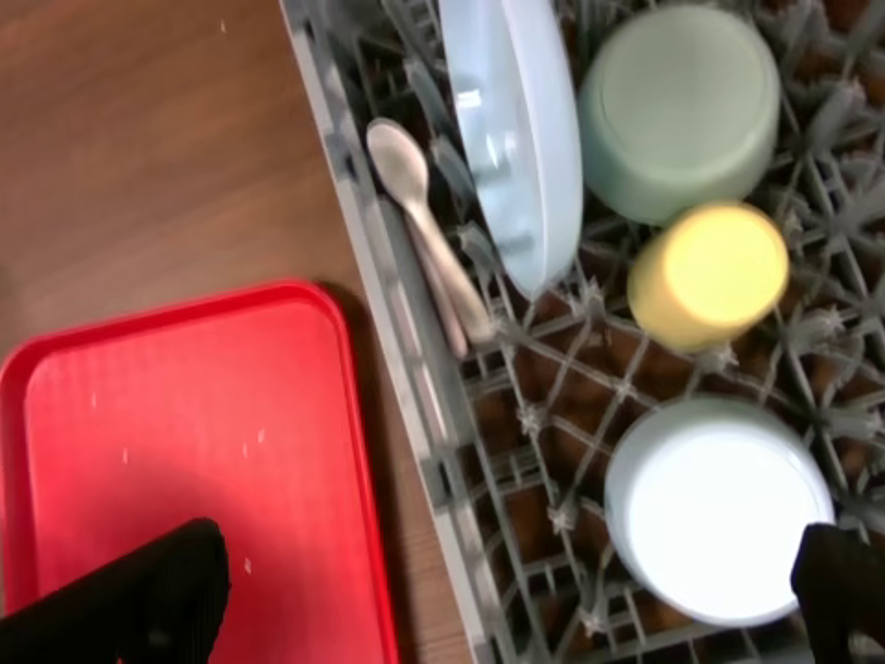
1. State the lateral offset of the white spoon located at (399,159) with respect to the gripper tips.
left: 2.9 inches
2. Tell me whether the jaws would still fall short of the white spoon located at (399,159) once pushed 20 inches along their axis. Return a boolean.
false
3. What vertical jog, in the gripper frame, puts the fingertips in line with the white spoon located at (399,159)?
up: 0.5 inches
